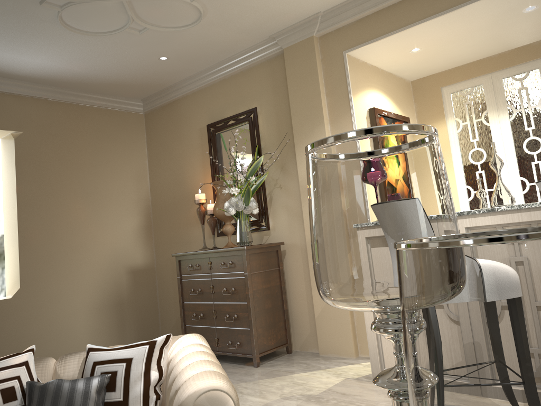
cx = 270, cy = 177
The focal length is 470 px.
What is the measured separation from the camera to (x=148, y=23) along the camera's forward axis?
3.18 m

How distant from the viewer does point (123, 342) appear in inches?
167

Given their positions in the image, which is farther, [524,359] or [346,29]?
[346,29]

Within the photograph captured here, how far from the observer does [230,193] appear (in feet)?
12.1

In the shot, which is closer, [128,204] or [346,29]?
[346,29]

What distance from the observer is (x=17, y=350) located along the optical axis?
3585 millimetres

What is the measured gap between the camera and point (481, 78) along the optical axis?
3719mm

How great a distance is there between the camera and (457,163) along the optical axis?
3.83 metres

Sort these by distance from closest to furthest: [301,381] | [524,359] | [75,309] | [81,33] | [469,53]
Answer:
[524,359] → [301,381] → [81,33] → [469,53] → [75,309]

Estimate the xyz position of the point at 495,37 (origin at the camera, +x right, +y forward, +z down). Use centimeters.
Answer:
(159, 329, -99)

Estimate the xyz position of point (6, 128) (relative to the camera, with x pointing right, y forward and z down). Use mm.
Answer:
(-2146, 3796, -399)

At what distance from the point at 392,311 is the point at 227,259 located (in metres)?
2.70

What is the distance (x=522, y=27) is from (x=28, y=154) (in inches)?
153

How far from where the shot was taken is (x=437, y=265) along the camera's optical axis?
513 mm

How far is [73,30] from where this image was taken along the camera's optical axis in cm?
313

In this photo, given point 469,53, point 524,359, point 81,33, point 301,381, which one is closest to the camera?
point 524,359

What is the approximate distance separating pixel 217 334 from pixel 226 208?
92cm

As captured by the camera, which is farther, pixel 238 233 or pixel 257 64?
pixel 257 64

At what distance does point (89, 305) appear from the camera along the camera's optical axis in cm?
407

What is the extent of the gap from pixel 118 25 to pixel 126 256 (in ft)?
7.21

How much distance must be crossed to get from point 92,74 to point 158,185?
1243 mm

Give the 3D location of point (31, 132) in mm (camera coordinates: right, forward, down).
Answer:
(-2012, 3945, -383)

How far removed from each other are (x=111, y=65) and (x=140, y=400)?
311 cm
